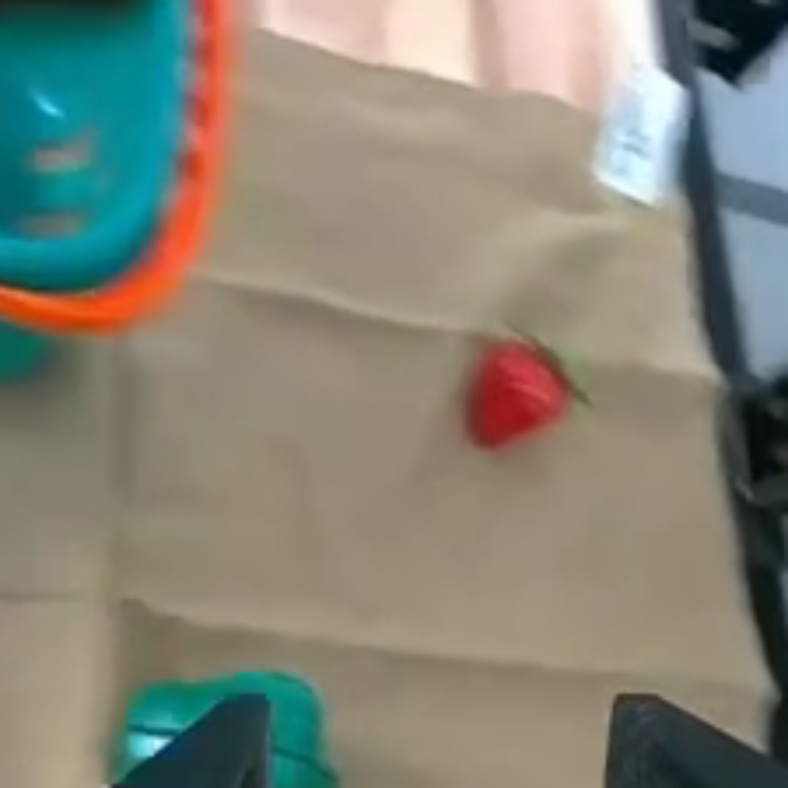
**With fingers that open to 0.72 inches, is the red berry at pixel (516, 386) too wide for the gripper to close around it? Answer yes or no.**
Yes.

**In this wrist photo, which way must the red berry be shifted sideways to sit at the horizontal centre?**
left

